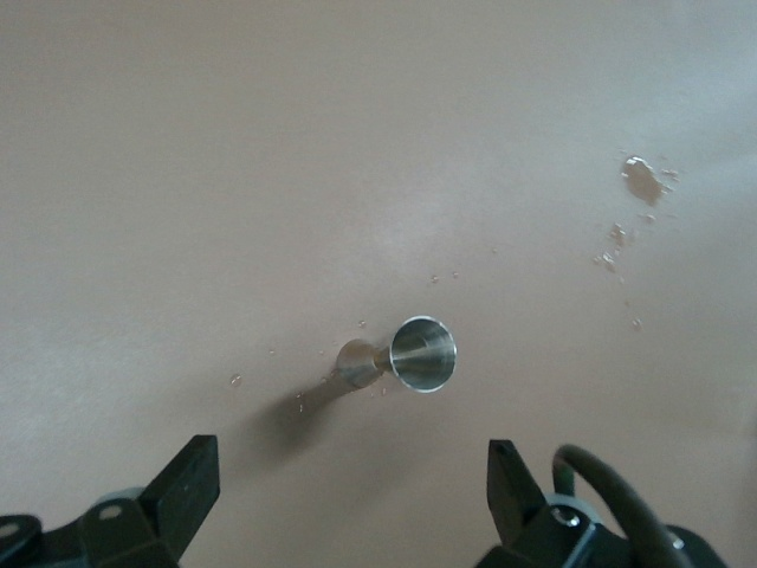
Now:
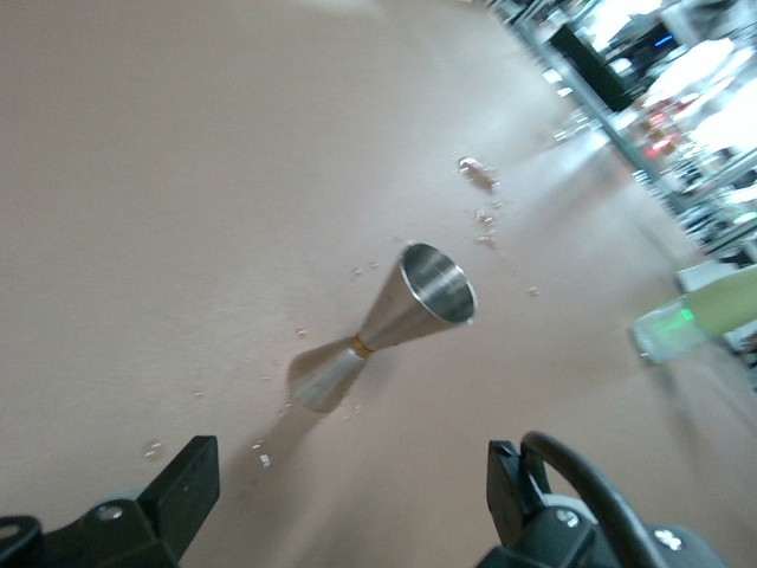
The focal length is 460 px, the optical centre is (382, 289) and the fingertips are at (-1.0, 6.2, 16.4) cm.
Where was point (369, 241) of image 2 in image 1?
[460, 251]
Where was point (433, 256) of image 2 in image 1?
[425, 329]
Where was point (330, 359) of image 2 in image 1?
[362, 358]
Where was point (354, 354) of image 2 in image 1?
[374, 365]
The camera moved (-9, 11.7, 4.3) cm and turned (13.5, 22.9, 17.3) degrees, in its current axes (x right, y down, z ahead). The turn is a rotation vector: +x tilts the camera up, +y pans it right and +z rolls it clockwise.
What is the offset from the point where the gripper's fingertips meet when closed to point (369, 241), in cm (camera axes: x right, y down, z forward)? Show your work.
In image 1: (460, 251)
Lens distortion: small
Corrected for the turn = (460, 251) rotated by (-13.5, -22.9, -17.3) degrees = (277, 367)
Disparity in y = 367 - 241 = 126 px
Pixels from centre = 367 - 289 = 78 px
Depth = (focal length * move down - pixels from centre * move ahead) / disparity = (460 * 11.7 - 78 * 4.3) / 126 = (5382 - 335.4) / 126 = 5046.6 / 126 = 40.1 cm
Right of the camera = (x - centre x) * depth / focal length = (369 - 382) * 40.1 / 460 = -1.1 cm
Down from the camera = (y - centre y) * depth / focal length = (241 - 289) * 40.1 / 460 = -4.2 cm
From the fingertips = (right, down, depth) - fingertips = (-1.1, -4.2, 40.1) - (-1.0, 6.2, 16.4) = (-0.1, -10.4, 23.7) cm
Between the fingers? no
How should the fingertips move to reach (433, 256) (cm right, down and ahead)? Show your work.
In image 1: (425, 329)
Lens distortion: small
Corrected for the turn = (425, 329) rotated by (-13.5, -22.9, -17.3) degrees = (265, 460)
Disparity in y = 460 - 256 = 204 px
Pixels from centre = 460 - 289 = 171 px
Depth = (focal length * move down - pixels from centre * move ahead) / disparity = (460 * 11.7 - 171 * 4.3) / 204 = (5382 - 735.3) / 204 = 4646.7 / 204 = 22.8 cm
Right of the camera = (x - centre x) * depth / focal length = (433 - 382) * 22.8 / 460 = 2.5 cm
Down from the camera = (y - centre y) * depth / focal length = (256 - 289) * 22.8 / 460 = -1.6 cm
From the fingertips = (right, down, depth) - fingertips = (2.5, -1.6, 22.8) - (-1.0, 6.2, 16.4) = (3.5, -7.8, 6.4) cm
Between the fingers? no
